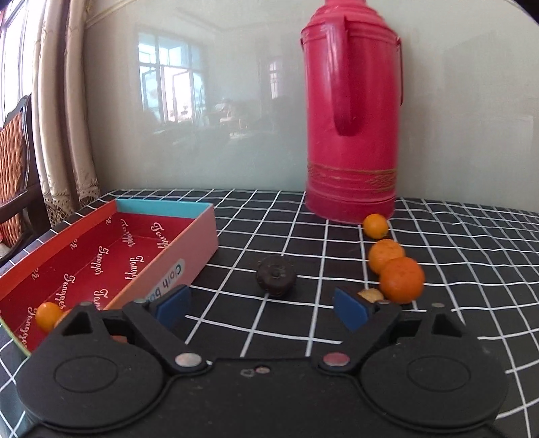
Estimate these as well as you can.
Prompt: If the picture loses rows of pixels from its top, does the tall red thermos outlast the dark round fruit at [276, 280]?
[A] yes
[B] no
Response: B

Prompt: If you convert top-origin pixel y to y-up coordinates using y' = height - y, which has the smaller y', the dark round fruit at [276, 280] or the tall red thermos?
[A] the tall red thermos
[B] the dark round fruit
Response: B

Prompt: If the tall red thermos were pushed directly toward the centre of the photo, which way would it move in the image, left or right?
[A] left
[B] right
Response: A

